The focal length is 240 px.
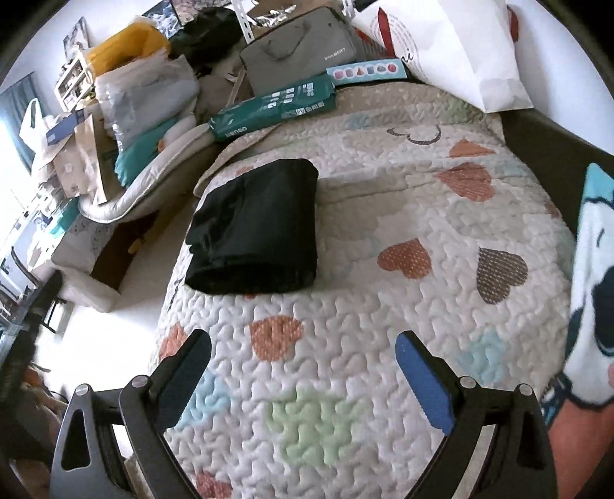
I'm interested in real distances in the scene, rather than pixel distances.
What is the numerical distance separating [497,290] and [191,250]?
0.384m

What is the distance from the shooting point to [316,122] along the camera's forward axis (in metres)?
0.490

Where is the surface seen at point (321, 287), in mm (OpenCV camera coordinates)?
(20, 27, 269)

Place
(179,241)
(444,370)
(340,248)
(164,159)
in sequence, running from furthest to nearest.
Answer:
(179,241) > (164,159) > (340,248) > (444,370)

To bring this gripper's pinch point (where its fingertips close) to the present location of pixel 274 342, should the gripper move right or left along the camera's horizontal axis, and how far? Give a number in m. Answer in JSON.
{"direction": "left", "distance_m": 0.032}

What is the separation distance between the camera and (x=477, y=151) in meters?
0.310

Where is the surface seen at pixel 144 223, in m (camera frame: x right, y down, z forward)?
(-0.899, -0.227, 1.094)

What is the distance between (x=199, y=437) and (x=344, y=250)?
0.283 m

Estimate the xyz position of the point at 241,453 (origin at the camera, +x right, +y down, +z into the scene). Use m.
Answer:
(-0.061, 0.185, 0.170)

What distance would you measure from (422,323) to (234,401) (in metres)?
0.209

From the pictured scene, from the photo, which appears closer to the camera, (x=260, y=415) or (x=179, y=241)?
(x=260, y=415)

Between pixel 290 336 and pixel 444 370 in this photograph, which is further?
pixel 290 336

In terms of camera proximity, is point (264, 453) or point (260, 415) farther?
point (260, 415)

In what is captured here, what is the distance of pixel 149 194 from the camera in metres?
0.542

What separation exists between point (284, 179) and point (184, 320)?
9.10 inches

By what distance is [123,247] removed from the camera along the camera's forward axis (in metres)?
0.993

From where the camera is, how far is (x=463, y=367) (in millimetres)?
169

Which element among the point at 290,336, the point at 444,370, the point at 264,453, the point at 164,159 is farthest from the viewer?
the point at 164,159

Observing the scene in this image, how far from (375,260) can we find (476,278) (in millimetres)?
125

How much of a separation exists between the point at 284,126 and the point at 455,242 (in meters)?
0.470

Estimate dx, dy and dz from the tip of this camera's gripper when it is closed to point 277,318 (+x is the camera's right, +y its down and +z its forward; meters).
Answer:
(-0.030, 0.024, 0.128)

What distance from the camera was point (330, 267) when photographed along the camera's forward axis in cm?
28.2

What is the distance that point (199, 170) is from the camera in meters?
0.563

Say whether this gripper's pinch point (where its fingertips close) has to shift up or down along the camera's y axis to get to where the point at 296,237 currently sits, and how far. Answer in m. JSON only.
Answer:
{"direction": "up", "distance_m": 0.064}

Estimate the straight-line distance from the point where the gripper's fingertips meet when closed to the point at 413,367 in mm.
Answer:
63

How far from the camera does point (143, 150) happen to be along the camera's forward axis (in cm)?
52.3

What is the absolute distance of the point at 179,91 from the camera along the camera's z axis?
565 mm
